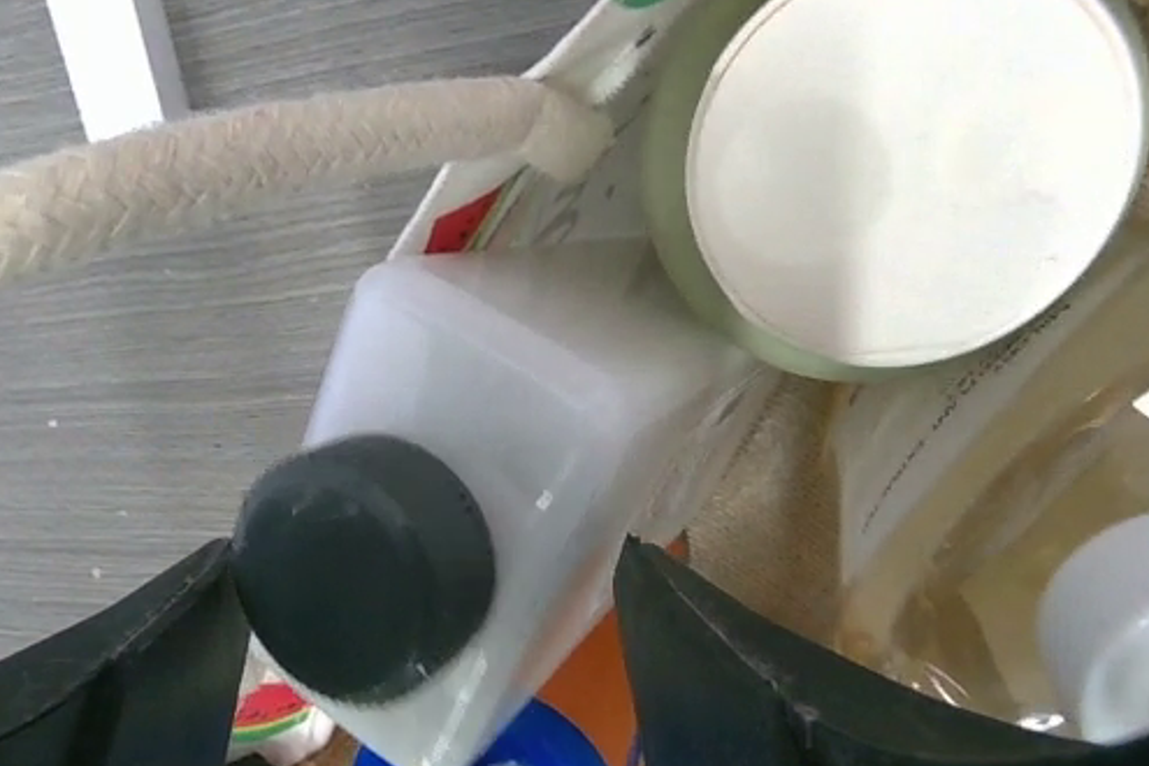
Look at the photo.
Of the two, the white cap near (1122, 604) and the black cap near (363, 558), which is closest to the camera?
The white cap.
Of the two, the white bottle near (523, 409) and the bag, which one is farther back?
The bag.
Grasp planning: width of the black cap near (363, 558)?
Around 3.5 cm.
